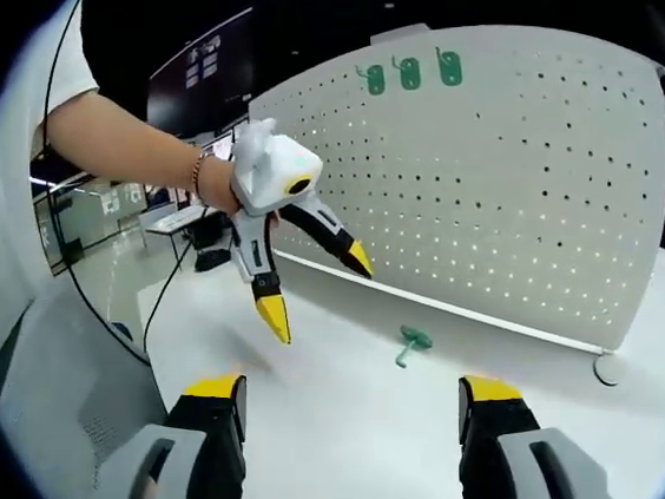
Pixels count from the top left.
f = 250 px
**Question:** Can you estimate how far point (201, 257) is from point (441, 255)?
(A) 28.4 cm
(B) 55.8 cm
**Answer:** B

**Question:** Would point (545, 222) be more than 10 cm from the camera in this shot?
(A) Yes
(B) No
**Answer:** A

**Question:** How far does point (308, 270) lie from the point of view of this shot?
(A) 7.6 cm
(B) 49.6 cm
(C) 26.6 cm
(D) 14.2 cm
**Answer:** B

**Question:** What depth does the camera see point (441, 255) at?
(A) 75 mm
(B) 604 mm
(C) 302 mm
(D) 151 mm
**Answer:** C

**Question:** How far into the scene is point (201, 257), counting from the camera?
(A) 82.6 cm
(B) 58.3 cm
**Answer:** B

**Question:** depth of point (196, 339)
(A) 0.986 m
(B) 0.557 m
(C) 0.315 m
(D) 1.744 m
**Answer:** C

